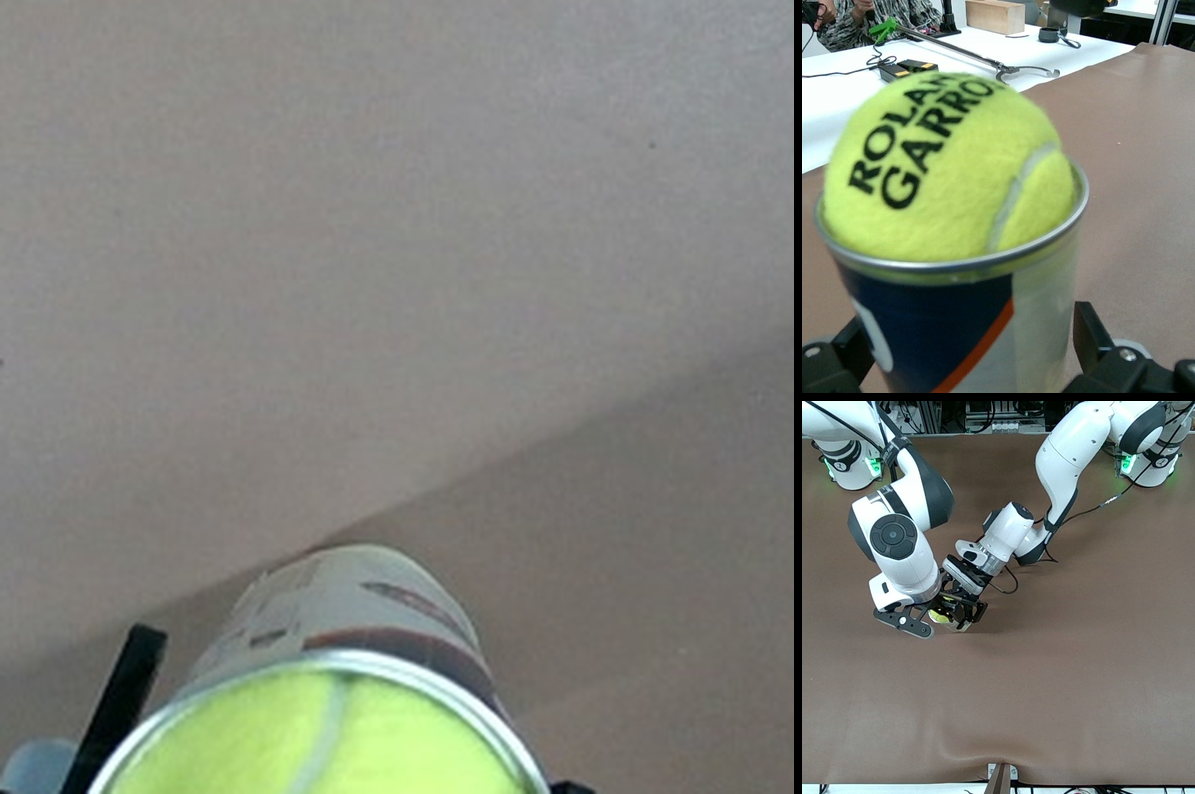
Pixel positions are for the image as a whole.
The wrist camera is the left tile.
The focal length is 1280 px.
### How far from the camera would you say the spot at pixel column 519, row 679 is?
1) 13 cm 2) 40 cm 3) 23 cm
2

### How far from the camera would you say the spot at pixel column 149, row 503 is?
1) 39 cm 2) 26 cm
1

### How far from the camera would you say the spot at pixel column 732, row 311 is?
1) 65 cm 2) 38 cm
2

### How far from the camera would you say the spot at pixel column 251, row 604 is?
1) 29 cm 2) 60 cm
1

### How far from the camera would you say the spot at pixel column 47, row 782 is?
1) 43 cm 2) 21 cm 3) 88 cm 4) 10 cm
2

